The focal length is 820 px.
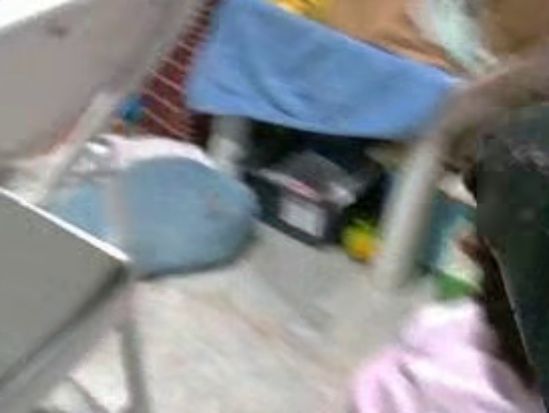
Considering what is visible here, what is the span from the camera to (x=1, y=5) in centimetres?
41.1

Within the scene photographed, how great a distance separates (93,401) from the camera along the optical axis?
1.089 m

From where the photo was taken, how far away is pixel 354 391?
1.095 metres

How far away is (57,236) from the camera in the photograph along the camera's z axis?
85.0 cm

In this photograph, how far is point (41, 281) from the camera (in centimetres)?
79.4

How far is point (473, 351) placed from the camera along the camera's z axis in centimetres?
95.9

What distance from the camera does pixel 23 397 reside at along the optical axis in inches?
27.73

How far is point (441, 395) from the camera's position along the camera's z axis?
3.121 feet
